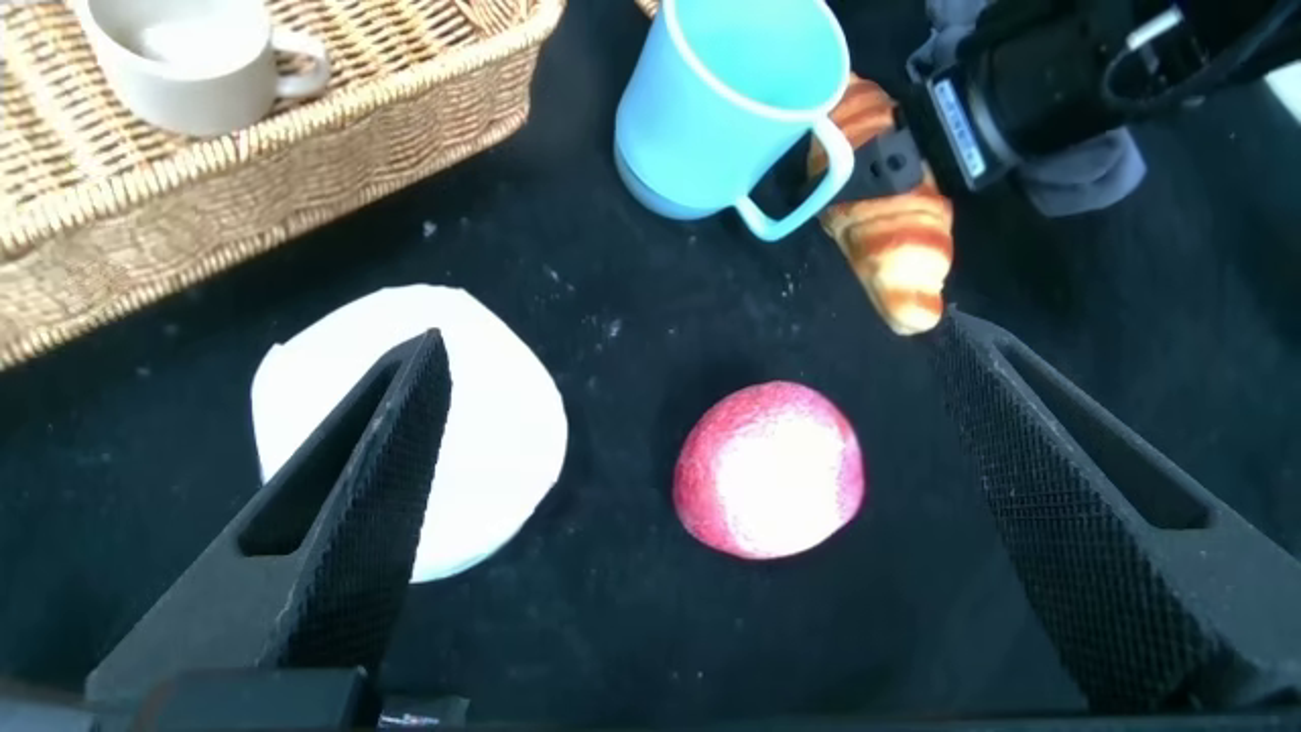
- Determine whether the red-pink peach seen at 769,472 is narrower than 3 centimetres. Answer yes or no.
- No
